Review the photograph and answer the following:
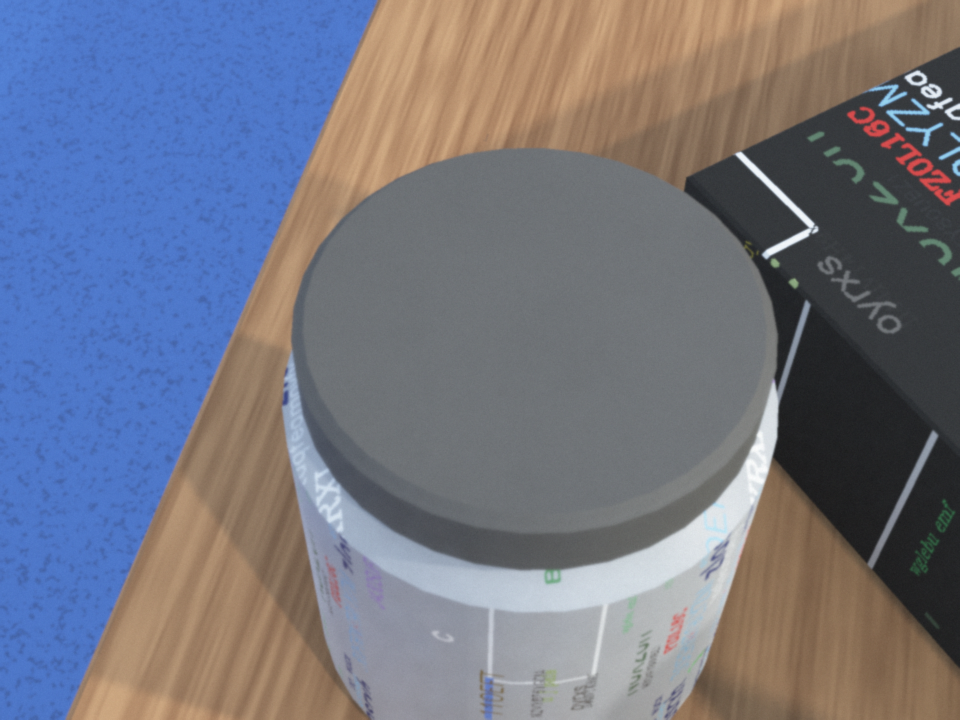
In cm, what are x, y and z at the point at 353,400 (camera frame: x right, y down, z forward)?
(-1.9, 0.6, 20.5)

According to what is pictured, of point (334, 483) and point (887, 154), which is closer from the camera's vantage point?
point (334, 483)

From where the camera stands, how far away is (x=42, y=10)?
1613 mm

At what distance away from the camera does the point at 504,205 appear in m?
0.228

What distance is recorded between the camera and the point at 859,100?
30.8cm

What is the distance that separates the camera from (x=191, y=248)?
1.399m

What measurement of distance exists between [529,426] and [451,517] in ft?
0.060

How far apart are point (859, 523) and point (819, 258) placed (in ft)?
0.192

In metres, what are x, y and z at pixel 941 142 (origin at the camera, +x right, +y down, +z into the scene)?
(0.100, -0.047, 0.301)

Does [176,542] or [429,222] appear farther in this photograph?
[176,542]

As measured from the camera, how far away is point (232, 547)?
0.302m

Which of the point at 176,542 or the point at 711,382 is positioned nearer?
the point at 711,382

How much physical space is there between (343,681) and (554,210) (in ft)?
0.357

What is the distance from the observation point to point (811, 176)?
0.966 ft

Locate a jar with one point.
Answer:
(528,437)

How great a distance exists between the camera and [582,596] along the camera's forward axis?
207 mm

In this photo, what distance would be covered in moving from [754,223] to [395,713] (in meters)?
0.122

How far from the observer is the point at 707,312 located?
215 millimetres
